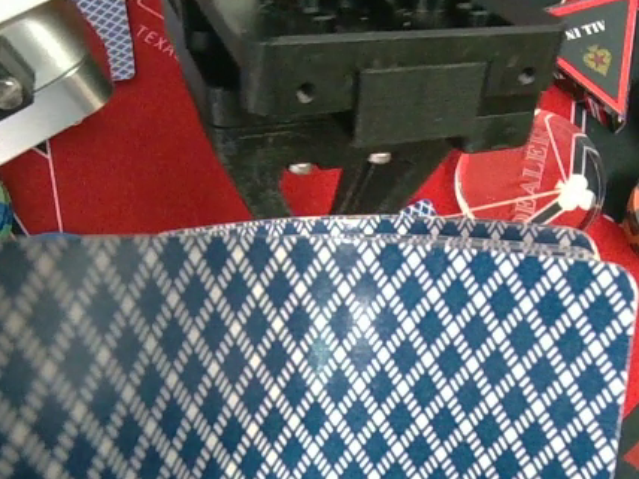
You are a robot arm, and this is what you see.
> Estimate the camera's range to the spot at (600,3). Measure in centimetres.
25.1 cm
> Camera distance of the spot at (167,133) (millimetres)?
251 mm
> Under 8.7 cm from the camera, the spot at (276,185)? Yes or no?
no
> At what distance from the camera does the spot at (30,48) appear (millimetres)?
112 mm
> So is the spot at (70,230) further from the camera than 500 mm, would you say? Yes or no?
no
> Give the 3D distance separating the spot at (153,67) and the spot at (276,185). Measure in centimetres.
14.5 cm
